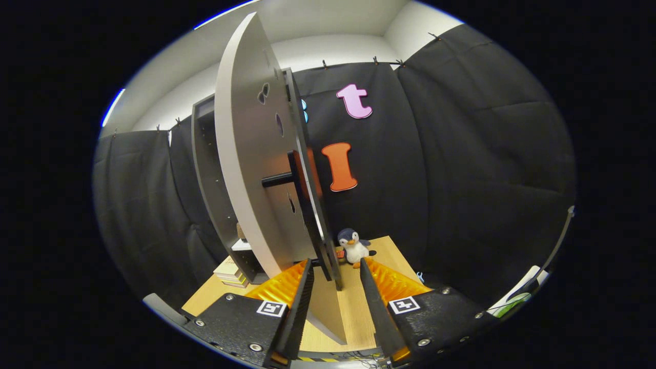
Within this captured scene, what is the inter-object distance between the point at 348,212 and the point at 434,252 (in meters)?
0.766

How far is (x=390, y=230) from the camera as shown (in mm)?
1100

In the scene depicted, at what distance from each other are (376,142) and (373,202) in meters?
0.443

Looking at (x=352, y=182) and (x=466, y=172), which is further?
(x=352, y=182)

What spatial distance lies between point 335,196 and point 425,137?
754 mm

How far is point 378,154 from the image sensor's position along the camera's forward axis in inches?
40.25

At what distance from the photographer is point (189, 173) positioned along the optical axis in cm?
94.0

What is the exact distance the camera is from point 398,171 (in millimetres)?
1033

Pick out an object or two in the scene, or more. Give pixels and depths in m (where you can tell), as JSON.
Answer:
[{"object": "grey shoe cabinet door", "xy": [246, 154]}, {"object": "plush penguin", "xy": [352, 244], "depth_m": 0.810}, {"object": "dark thin panel", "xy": [312, 215]}, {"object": "wooden table", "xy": [354, 307], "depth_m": 0.483}, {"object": "black handle", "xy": [279, 179]}]

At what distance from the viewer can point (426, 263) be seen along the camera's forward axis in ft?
3.687

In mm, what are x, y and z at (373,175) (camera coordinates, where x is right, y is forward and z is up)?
(267, 1046, 119)

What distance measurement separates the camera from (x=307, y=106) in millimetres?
977

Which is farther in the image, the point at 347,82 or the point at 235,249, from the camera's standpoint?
the point at 347,82

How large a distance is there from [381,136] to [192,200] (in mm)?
1465

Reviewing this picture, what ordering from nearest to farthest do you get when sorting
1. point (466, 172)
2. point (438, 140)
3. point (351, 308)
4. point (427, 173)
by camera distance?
point (351, 308)
point (466, 172)
point (438, 140)
point (427, 173)

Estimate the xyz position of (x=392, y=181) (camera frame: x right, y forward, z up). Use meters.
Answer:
(0.400, 1.045, 0.071)

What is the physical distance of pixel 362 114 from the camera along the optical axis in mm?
980

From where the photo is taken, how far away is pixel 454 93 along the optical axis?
1.776ft
